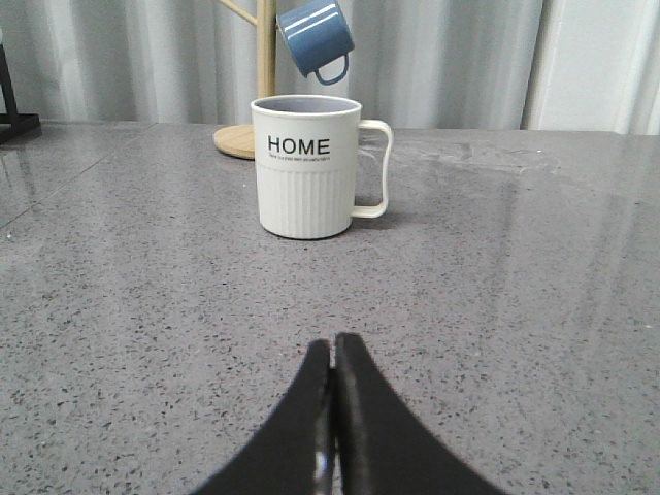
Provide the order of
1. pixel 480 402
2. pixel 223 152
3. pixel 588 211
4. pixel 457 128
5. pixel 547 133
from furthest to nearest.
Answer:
pixel 457 128 → pixel 547 133 → pixel 223 152 → pixel 588 211 → pixel 480 402

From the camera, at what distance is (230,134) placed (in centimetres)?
63.1

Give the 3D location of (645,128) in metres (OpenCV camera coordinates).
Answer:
(0.474, -0.160, 0.763)

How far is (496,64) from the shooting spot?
2.503 ft

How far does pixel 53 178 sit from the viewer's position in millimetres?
502

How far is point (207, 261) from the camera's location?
35.6cm

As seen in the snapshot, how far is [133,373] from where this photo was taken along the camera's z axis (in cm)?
24.8

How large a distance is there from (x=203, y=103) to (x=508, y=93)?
467mm

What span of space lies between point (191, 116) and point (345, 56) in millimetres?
304

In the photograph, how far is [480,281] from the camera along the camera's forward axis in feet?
1.124

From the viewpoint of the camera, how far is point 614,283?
347 mm

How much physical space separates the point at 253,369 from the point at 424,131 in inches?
22.65

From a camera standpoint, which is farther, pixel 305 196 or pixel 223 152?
pixel 223 152

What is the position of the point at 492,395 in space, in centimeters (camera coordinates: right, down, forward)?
(7.8, 7.6, 24.2)

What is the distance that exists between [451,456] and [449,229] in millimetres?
364

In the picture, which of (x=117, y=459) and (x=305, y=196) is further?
(x=305, y=196)

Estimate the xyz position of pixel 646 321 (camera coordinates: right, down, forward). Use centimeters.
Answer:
(19.0, 5.1, 30.5)

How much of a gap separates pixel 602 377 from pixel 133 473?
221 mm

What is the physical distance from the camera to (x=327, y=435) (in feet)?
0.260

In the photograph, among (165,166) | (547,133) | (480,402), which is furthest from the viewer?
(547,133)

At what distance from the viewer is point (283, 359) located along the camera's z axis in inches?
10.28

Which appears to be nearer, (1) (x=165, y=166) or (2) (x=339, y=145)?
(2) (x=339, y=145)

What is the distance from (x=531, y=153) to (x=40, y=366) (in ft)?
1.940
